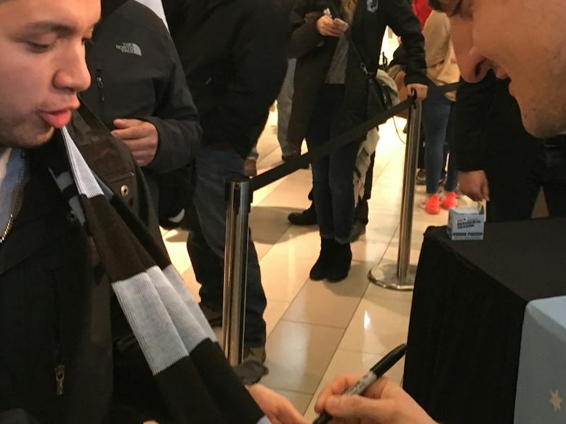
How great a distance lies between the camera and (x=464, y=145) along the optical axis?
10.3 feet

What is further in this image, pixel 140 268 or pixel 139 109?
pixel 139 109

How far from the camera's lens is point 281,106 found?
5.93 metres

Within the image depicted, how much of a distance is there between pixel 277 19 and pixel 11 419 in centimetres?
262

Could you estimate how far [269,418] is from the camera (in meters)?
1.39

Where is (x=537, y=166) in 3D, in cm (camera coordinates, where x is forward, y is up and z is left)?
(298, 18, -100)

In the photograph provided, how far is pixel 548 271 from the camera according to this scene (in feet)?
7.32

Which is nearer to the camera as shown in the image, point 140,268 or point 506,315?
point 140,268

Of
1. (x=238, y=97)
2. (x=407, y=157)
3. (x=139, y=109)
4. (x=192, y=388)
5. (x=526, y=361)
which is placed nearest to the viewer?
(x=192, y=388)

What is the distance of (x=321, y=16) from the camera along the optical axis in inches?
171

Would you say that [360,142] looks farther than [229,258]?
Yes

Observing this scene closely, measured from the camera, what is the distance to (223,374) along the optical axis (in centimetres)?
120

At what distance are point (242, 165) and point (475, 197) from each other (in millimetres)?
1073

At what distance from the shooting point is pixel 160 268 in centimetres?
128

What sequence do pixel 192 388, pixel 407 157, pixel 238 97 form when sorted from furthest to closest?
pixel 407 157, pixel 238 97, pixel 192 388

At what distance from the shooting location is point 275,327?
12.6 ft

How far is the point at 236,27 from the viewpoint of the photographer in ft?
11.0

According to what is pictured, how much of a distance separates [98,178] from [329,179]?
124 inches

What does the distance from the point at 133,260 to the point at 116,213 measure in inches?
3.5

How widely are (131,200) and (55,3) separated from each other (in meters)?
0.39

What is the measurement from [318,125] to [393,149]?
11.6ft

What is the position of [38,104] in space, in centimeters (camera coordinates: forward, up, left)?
(114, 15, 35)

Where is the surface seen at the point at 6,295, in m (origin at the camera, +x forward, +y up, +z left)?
(1.17, -0.12, 0.40)
